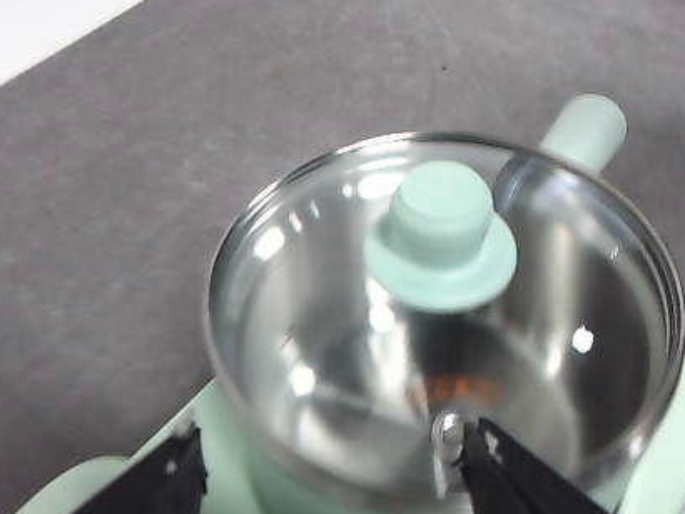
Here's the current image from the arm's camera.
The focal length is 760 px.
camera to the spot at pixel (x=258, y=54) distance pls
0.623 meters.
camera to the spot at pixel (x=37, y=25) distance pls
0.620 meters.
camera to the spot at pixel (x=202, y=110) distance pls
0.576 meters.
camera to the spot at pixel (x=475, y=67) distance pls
0.590 meters.
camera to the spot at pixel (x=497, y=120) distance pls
0.544 meters.
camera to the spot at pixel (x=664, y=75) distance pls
0.565 meters.
